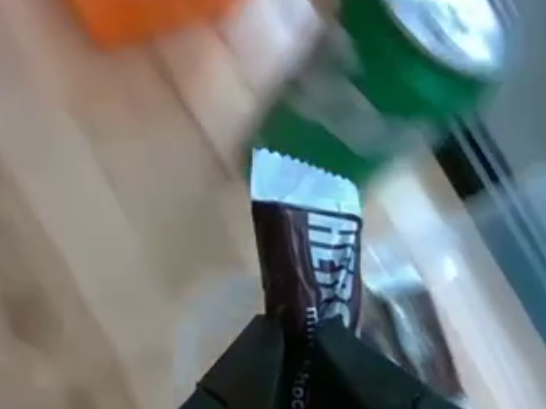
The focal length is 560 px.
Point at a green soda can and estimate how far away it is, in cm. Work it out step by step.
Pixel: (402, 67)
Opposite edges: (321, 34), (483, 97)
Size in pixels = sqrt((483 - 321)**2 + (97 - 34)**2) = 174 px
True size ~ 5.8 cm
Distance = focal length * true size / size in pixels = 560 * 5.8 / 174 = 18.7 cm
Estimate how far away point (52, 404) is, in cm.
21.3
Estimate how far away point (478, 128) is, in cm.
32.1
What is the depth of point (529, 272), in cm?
29.0
